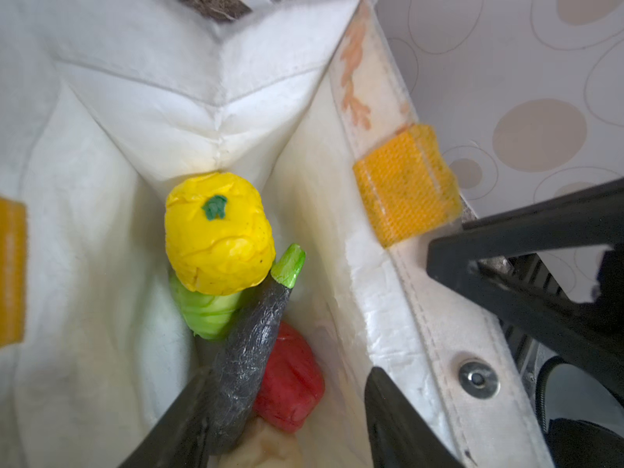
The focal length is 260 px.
Give me the depth of the green cabbage @ 208,314. No need to be exact.
17 cm
Give me the depth of pixel 513,202. No need to be exact.
49 cm
Give me the depth of pixel 329,193. No need to be exact.
14 cm
Give me the depth of pixel 397,343. No need to be exact.
13 cm
Give me the depth of pixel 73,106. No need to be exact.
9 cm
Give me the depth of pixel 589,361. No need to be exact.
9 cm
Range to pixel 417,59? No need to be exact.
46 cm
